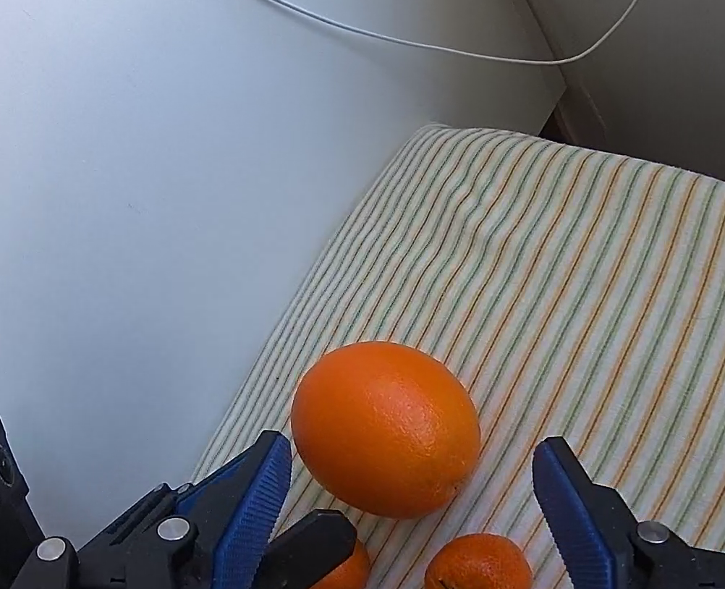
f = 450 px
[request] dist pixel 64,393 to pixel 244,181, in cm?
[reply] approx 15.8 cm
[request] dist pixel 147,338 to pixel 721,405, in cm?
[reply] approx 26.9 cm
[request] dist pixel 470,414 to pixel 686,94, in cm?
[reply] approx 33.1 cm
